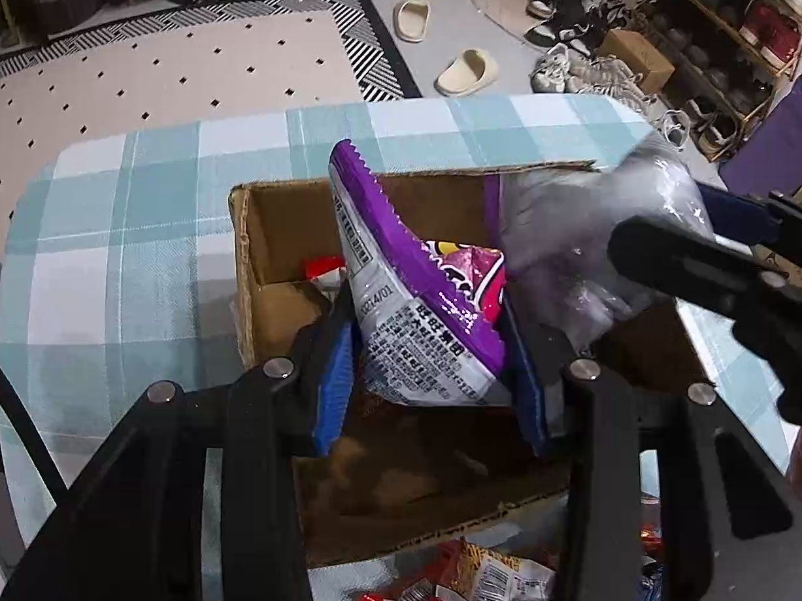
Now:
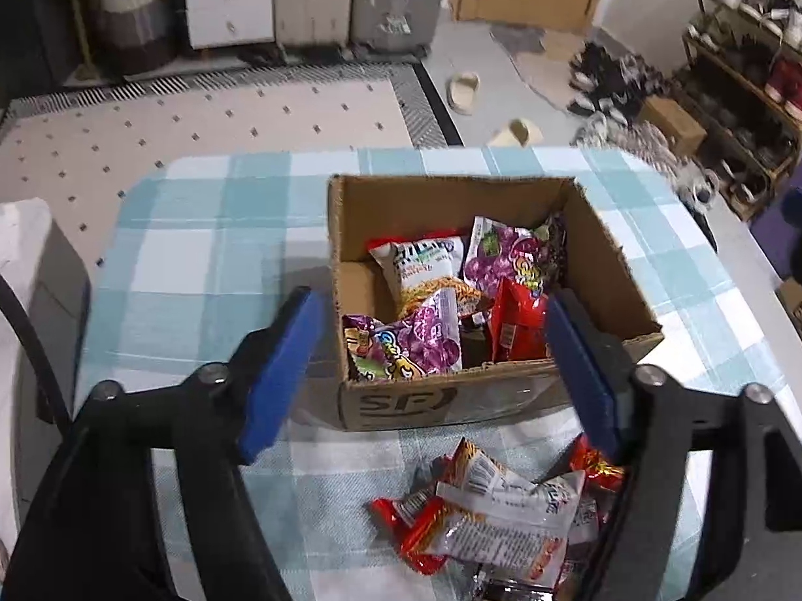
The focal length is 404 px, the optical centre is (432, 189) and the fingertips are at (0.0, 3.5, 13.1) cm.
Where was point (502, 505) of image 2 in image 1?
out of view
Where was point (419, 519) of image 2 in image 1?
out of view
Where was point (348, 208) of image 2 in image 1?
[265, 225]
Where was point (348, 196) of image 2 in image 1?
[262, 209]
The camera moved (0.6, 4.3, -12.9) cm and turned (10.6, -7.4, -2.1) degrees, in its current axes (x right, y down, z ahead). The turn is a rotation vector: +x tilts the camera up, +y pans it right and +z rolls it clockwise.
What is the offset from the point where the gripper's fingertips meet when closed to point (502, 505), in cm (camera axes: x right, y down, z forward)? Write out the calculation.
In image 1: out of view, so can't triangulate
Depth ≈ 20.0 cm
Right of the camera ≈ 4.6 cm
Down from the camera ≈ 20.7 cm
From the fingertips = (right, down, depth) − fingertips = (4.6, 20.7, 20.0) − (0.0, 3.5, 13.1) = (4.6, 17.2, 6.9) cm
Between the fingers? no
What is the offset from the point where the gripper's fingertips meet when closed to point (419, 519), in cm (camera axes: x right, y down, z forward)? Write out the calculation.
In image 1: out of view, so can't triangulate
Depth ≈ 21.3 cm
Right of the camera ≈ -0.9 cm
Down from the camera ≈ 23.3 cm
From the fingertips = (right, down, depth) − fingertips = (-0.9, 23.3, 21.3) − (0.0, 3.5, 13.1) = (-0.9, 19.8, 8.2) cm
Between the fingers? no
